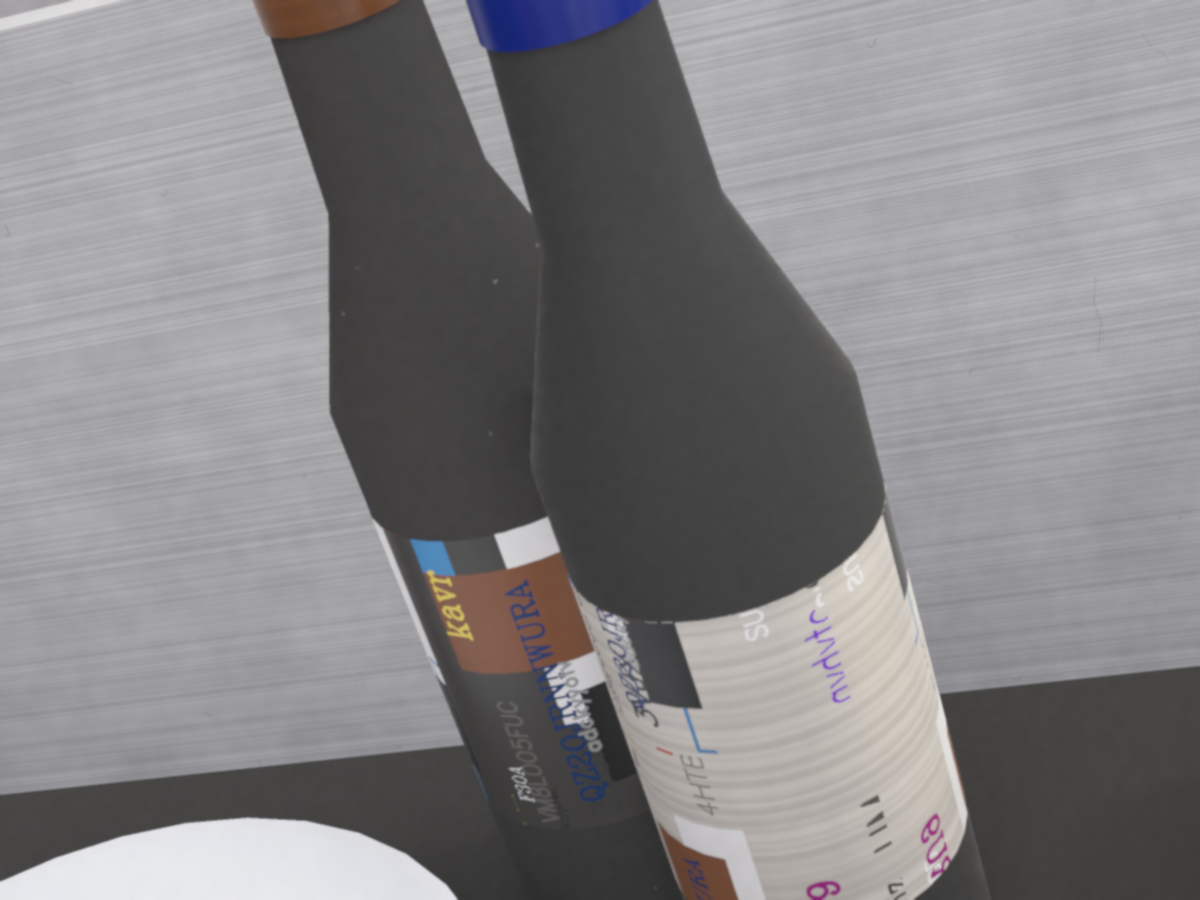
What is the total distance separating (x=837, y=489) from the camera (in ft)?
1.095

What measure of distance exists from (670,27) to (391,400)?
15.58 inches

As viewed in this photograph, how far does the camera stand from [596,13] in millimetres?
300

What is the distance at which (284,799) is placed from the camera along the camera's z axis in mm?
527

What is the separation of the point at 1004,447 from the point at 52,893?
1.561 ft

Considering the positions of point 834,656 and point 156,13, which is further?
point 156,13

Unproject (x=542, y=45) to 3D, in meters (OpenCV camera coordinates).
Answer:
(-0.009, -0.062, 0.302)

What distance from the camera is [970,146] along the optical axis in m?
0.736

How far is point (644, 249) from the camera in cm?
31.7

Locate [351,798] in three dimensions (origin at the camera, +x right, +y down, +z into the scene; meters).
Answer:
(-0.065, 0.092, 0.518)

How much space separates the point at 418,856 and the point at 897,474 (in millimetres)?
380

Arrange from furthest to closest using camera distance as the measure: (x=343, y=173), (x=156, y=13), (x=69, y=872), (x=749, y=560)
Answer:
(x=156, y=13) → (x=69, y=872) → (x=343, y=173) → (x=749, y=560)

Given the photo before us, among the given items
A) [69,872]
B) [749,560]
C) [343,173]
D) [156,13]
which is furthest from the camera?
[156,13]

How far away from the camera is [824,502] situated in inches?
13.07

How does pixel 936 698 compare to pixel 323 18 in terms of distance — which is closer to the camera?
pixel 323 18

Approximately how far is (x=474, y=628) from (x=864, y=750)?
8.5 cm

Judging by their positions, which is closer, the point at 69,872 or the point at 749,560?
the point at 749,560

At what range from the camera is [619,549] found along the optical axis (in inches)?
13.12

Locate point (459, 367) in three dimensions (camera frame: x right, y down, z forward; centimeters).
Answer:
(-2.6, -1.5, 36.8)

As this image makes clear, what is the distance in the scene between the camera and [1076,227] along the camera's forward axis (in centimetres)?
74.5

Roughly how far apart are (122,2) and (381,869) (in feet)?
1.546

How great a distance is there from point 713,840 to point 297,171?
49.0cm

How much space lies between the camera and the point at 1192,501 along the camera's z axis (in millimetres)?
799
